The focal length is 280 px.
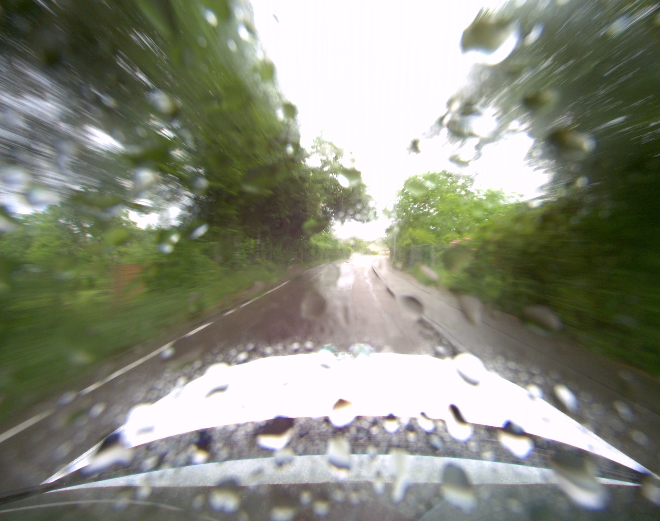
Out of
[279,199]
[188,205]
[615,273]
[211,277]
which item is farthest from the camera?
[279,199]

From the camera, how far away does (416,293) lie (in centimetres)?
806

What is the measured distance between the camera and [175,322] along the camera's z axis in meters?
5.46

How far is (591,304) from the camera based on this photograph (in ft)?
12.2

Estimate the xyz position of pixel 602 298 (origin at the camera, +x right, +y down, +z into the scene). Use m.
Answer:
(3.63, 0.49, 3.53)

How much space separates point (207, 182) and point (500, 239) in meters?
7.50

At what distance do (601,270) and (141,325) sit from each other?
6447 millimetres

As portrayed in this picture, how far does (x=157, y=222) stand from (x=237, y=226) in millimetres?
3000

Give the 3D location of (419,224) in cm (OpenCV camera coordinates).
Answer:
(878, -353, 2639)

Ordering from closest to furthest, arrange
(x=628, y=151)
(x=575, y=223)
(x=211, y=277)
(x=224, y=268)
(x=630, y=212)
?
(x=628, y=151) → (x=630, y=212) → (x=575, y=223) → (x=211, y=277) → (x=224, y=268)

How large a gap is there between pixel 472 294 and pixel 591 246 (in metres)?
3.48

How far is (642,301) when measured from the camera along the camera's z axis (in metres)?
2.82

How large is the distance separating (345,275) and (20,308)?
13.2 metres

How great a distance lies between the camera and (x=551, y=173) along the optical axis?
376 centimetres

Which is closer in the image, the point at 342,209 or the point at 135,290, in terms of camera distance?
the point at 135,290

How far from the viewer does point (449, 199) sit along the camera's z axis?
74.6 feet

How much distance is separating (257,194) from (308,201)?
480 centimetres

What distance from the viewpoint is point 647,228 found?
286 centimetres

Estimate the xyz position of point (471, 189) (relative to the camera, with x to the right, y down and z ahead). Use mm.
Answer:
(2315, -1153, 4361)

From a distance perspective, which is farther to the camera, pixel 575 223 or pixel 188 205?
pixel 188 205

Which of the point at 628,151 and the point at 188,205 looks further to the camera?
the point at 188,205

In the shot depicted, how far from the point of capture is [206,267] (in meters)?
7.75

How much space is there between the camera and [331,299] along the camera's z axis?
27.7 ft
